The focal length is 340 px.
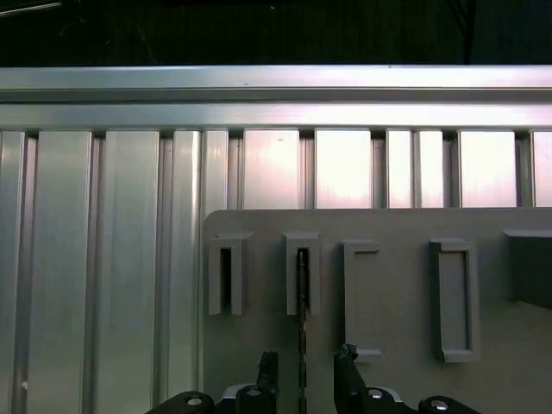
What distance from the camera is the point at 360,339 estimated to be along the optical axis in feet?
0.55

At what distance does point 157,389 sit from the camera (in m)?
0.19

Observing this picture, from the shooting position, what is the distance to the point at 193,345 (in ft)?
0.61

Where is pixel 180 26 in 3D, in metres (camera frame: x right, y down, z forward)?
(-0.284, -0.561, 1.026)

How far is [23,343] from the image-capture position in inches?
7.39

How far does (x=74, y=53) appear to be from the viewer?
1032 mm

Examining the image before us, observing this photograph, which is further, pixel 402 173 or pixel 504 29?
pixel 504 29

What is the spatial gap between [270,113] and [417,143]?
0.08m

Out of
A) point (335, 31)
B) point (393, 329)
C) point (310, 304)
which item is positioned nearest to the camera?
point (310, 304)

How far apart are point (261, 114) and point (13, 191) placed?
0.15 m

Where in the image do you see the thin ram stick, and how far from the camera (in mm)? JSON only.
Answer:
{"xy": [302, 294], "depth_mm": 159}

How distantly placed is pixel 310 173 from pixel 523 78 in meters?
0.13

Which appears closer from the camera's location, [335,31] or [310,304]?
[310,304]

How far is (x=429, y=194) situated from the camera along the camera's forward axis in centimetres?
18.6

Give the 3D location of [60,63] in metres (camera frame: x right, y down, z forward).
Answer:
(-0.653, -0.453, 1.032)

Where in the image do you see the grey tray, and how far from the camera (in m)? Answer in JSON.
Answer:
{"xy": [405, 226], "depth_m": 0.180}

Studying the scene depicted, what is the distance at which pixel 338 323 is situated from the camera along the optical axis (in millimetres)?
179

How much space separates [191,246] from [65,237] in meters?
0.07

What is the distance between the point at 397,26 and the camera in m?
1.02
